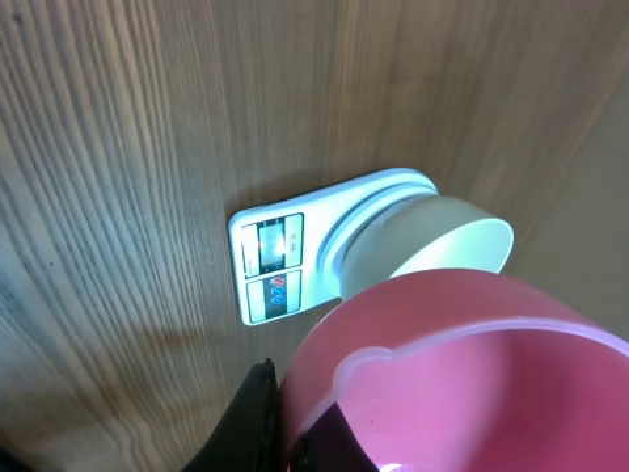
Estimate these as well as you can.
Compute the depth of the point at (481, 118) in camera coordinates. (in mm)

approx. 423 mm

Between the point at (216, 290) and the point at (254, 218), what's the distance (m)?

approx. 0.101 m

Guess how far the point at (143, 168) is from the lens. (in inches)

approx. 11.1 in

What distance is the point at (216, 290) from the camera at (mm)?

approx. 402 mm

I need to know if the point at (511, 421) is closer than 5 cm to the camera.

no

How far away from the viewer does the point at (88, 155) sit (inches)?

approx. 10.2 in

